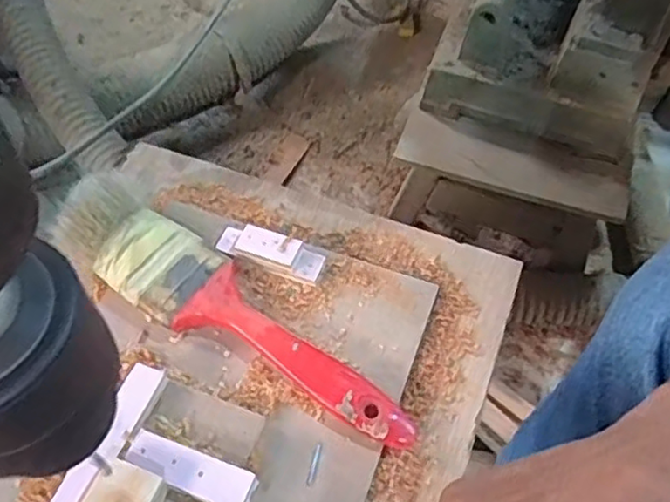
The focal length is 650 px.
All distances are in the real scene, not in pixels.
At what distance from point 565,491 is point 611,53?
1.886 feet

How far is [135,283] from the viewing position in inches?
12.94

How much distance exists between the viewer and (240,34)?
107.5 centimetres

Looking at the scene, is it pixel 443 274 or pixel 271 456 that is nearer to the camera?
pixel 271 456

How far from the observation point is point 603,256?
94.6 centimetres

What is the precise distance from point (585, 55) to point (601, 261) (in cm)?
38.5

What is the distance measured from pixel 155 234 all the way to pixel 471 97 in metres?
0.497

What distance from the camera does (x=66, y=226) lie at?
341 mm

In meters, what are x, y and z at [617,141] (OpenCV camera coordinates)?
(0.309, -0.120, 0.709)

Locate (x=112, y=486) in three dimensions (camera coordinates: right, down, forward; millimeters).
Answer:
(-90, 96, 262)

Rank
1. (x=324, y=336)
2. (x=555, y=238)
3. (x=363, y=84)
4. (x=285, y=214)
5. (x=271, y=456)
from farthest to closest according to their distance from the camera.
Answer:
(x=363, y=84)
(x=555, y=238)
(x=285, y=214)
(x=324, y=336)
(x=271, y=456)

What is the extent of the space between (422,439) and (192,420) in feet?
0.353

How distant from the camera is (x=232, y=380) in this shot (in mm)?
317

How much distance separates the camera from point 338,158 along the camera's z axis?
3.474 feet

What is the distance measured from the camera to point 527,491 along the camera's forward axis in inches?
7.79

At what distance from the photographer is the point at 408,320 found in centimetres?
33.8

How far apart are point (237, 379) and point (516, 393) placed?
1.894ft

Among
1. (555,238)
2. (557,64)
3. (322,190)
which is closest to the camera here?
(557,64)

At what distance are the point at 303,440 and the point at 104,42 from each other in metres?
1.103

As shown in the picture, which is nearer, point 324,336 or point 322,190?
point 324,336

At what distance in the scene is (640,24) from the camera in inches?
25.95

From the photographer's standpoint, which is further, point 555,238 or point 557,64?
point 555,238

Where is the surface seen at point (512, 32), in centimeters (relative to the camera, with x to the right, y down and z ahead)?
(21.1, -26.0, 76.9)
